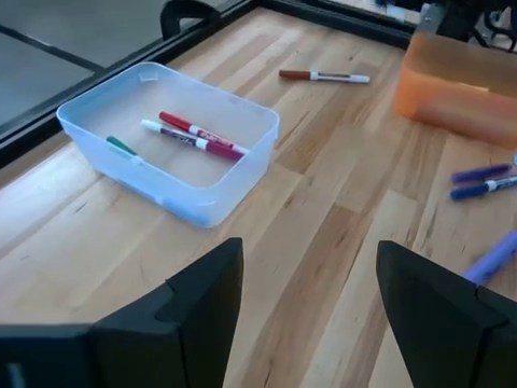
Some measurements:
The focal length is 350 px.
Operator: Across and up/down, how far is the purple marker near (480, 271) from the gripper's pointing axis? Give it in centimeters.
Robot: right by 16.2 centimeters, down by 11.0 centimeters
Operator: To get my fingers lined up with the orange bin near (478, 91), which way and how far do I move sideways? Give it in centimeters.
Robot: right by 22.1 centimeters
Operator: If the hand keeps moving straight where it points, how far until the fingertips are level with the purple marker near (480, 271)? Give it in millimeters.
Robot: about 170 millimeters
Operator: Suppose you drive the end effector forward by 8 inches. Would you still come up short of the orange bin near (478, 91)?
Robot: yep
